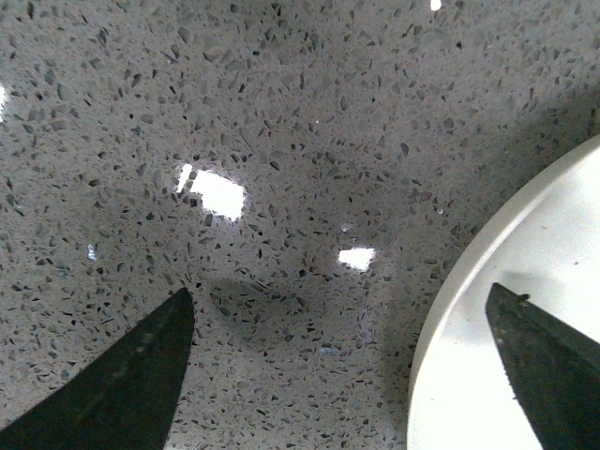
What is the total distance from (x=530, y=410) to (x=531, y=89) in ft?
0.261

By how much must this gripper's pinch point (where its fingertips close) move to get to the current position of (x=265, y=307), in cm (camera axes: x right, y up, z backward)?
(-2.0, -0.4, -0.5)

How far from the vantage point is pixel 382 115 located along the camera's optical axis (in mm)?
96

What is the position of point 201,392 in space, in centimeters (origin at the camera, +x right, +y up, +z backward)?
(-3.0, -4.9, -11.3)

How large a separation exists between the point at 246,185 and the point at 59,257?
54 millimetres

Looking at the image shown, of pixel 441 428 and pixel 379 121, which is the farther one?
pixel 441 428

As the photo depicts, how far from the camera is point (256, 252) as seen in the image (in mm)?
103

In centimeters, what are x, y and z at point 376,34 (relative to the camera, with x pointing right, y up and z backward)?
(1.9, 4.8, -9.1)

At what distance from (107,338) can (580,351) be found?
0.116 m

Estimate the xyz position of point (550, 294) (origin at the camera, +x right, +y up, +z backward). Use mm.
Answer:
(74, -19, -110)

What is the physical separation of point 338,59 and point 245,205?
0.143 ft

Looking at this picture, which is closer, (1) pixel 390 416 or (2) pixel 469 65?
(2) pixel 469 65

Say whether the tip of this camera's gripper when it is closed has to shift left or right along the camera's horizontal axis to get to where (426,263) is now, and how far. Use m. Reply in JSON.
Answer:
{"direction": "right", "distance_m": 0.026}

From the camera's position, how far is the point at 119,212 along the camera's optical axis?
9.8 cm

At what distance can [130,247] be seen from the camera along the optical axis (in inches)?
3.95

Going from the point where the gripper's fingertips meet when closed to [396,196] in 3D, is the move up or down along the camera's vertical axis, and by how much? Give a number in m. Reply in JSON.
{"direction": "up", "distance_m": 0.028}

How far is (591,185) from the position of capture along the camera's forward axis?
0.099m

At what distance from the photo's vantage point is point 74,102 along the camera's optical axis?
0.090 meters

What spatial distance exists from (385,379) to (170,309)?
0.069m

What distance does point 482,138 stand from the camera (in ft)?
0.325

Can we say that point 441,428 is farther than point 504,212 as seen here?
Yes

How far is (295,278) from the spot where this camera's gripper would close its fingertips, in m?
0.013

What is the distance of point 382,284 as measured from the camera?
4.24 inches

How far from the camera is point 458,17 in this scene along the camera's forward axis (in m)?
0.091
